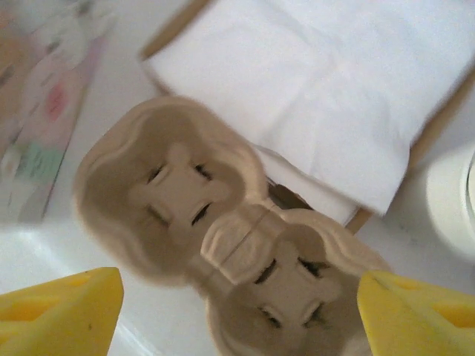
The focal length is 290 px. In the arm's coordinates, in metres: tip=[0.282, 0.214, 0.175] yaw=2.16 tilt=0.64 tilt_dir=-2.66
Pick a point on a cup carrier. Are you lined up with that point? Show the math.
Cup carrier: pixel (223, 245)
Where the gripper would land, going straight down: (228, 257)
Gap right in the picture ~ -0.003 m
Gap up in the picture ~ 0.007 m
Picture right, in the arm's axes = (cos(yaw), sin(yaw)) = (cos(2.16), sin(2.16)) = (-0.556, 0.831)
Picture up, in the arm's axes = (-sin(yaw), cos(yaw)) = (-0.831, -0.556)
Move = gap right * picture right + gap up * picture up = -0.003 * (-0.556, 0.831) + 0.007 * (-0.831, -0.556) = (-0.004, -0.006) m
Target = tip + move = (0.282, 0.214) + (-0.004, -0.006) = (0.278, 0.208) m
Length of the move = sqrt((-0.004)**2 + (-0.006)**2) = 0.007 m
Lined up (within 0.02 m)? 0.007 < 0.02, so yes
